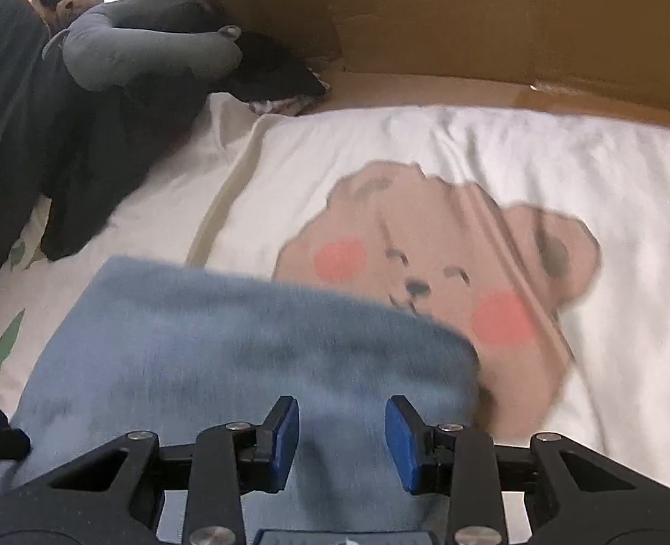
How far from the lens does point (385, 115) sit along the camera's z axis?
0.421 metres

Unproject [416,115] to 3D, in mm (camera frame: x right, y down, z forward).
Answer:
(76, -148, 401)

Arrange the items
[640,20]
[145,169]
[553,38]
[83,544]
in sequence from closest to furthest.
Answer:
[83,544] < [640,20] < [553,38] < [145,169]

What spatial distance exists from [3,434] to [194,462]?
7.45 inches

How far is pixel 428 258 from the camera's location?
26.6cm

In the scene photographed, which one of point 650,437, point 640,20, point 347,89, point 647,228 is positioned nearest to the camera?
point 650,437

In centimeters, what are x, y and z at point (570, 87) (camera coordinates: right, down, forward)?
(24.4, -19.8, 39.8)

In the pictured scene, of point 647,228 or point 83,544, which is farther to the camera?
point 647,228

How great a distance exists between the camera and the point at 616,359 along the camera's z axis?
181 millimetres

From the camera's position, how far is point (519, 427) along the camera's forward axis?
0.176 meters

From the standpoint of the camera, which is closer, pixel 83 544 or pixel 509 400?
pixel 83 544

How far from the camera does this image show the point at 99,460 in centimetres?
7.5

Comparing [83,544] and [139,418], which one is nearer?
[83,544]

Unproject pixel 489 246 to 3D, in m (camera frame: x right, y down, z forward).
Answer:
(0.091, -0.016, 0.254)

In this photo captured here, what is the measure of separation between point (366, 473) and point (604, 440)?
0.105 m

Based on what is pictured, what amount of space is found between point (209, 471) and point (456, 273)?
202 mm

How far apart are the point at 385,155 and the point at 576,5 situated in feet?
0.840

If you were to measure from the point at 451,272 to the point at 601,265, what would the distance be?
0.289ft

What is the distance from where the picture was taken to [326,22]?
598mm

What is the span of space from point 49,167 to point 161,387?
0.526m

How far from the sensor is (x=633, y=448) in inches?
5.85

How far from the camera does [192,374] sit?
18.8cm

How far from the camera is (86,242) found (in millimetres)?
452
